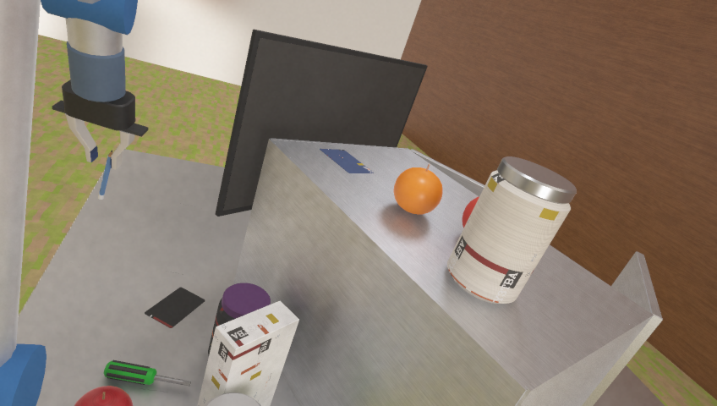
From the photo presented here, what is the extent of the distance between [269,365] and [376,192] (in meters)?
0.274

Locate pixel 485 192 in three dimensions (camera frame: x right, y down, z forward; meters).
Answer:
(0.131, -0.011, 0.436)

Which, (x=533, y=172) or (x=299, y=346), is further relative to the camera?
(x=299, y=346)

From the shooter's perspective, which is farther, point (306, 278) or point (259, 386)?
point (306, 278)

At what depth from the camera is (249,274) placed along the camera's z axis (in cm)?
73.9

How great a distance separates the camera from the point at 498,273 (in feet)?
1.412

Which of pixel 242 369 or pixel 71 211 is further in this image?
pixel 71 211

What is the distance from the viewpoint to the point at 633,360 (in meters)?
2.316

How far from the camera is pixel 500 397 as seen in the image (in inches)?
14.50

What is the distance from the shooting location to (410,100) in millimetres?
1042

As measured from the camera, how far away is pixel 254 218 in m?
0.720

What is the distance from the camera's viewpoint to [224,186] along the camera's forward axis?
0.726 metres

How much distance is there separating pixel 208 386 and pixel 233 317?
0.103m

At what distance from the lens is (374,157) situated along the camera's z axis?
2.489 ft

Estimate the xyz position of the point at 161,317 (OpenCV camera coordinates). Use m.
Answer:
(-0.316, 0.184, 0.685)

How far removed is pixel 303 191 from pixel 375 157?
20.4 centimetres

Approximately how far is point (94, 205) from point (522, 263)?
851 millimetres
